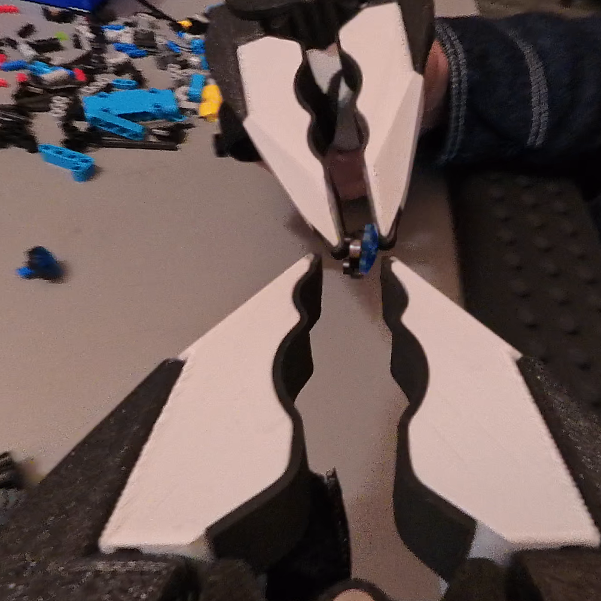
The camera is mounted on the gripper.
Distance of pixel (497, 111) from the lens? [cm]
28.8 cm
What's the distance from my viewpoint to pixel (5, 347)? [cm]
22.6 cm
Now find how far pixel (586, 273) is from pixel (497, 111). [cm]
11.4 cm
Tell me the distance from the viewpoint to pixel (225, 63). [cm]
19.4 cm
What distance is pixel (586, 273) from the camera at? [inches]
10.5 in
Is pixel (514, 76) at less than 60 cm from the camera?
yes
